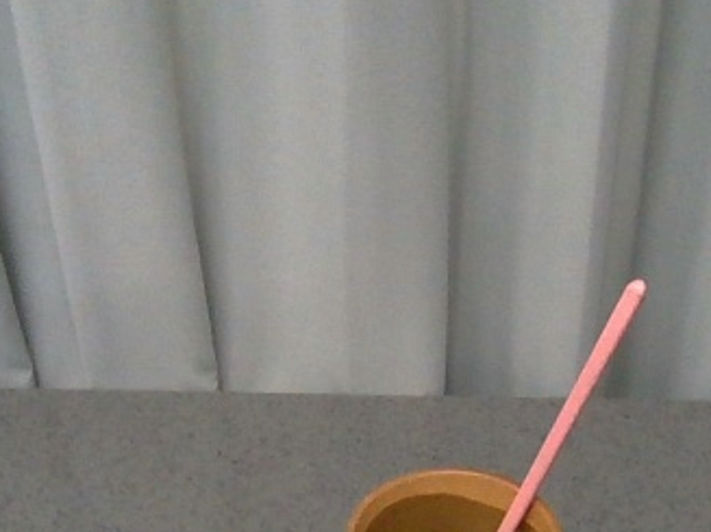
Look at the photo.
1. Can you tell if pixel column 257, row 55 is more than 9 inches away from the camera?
yes
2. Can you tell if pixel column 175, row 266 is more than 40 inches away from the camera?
no
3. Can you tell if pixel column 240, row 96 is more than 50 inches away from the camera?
no
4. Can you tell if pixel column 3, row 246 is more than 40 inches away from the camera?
no
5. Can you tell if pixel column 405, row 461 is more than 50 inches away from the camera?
no
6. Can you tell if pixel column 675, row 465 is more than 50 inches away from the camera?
no
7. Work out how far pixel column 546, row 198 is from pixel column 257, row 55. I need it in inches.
8 inches
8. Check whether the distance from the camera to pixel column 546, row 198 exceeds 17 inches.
yes
